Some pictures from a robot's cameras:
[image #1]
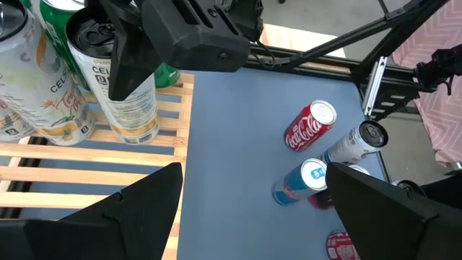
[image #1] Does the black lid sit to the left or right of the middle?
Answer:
left
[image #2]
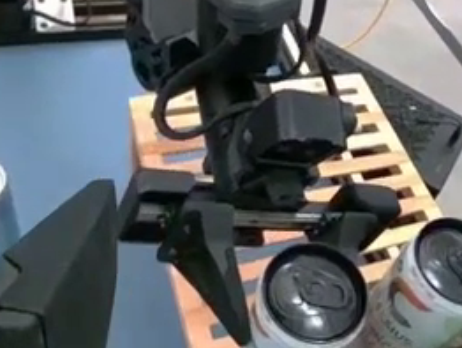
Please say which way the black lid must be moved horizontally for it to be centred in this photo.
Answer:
left
